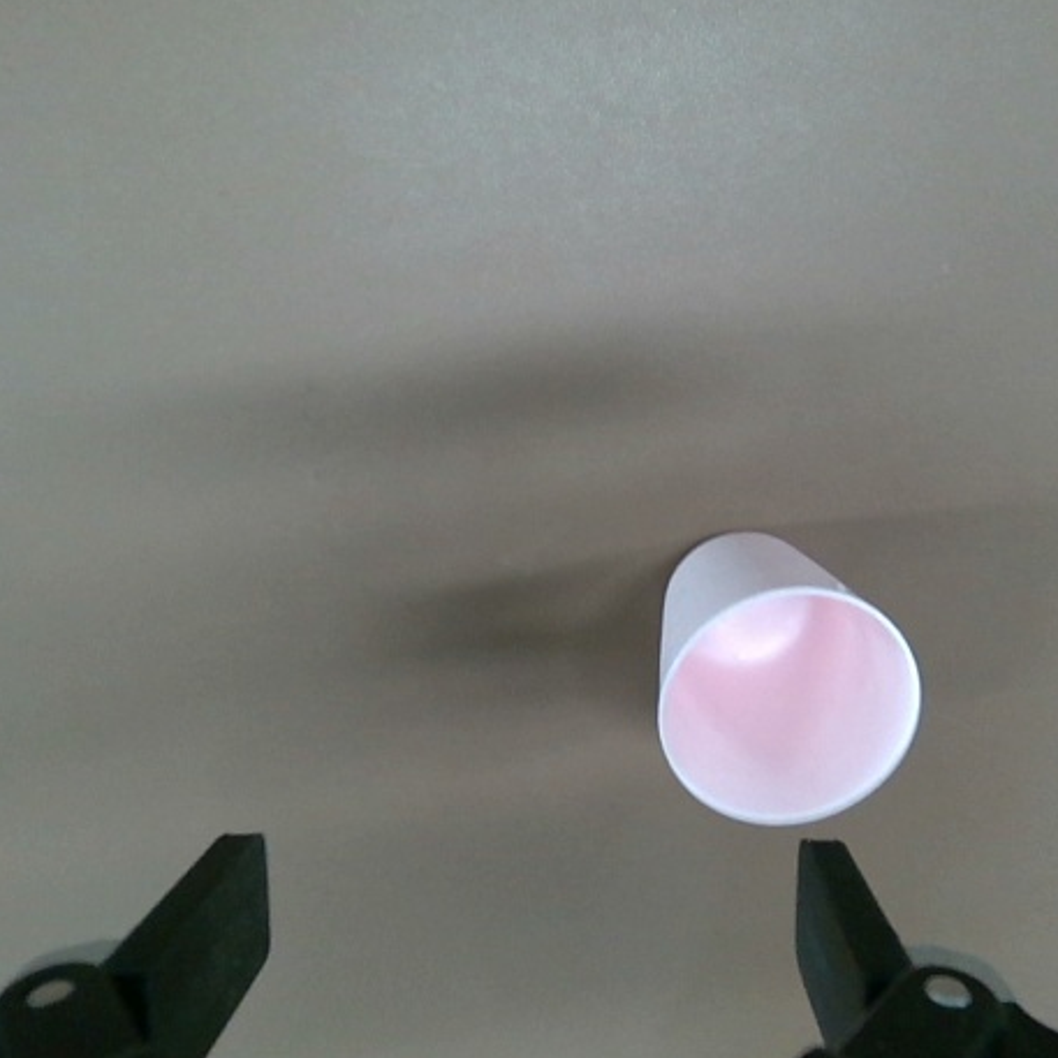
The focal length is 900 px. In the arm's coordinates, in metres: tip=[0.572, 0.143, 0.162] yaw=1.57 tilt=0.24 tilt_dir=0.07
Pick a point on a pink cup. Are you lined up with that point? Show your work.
Pink cup: pixel (788, 660)
Going straight down, the gripper lands at: (554, 543)
Gap right in the picture ~ 0.083 m
Gap up in the picture ~ -0.041 m
Picture right, in the arm's axes = (cos(yaw), sin(yaw)) = (cos(1.57), sin(1.57)) = (0.001, 1.000)
Picture up, in the arm's axes = (-sin(yaw), cos(yaw)) = (-1.000, 0.001)
Move = gap right * picture right + gap up * picture up = 0.083 * (0.001, 1.000) + (-0.041) * (-1.000, 0.001) = (0.041, 0.083) m
New position = tip + move = (0.572, 0.143) + (0.041, 0.083) = (0.613, 0.226) m
Length of the move = sqrt(0.041**2 + 0.083**2) = 0.093 m
Lined up (within 0.02 m)? 0.093 >= 0.02, so no
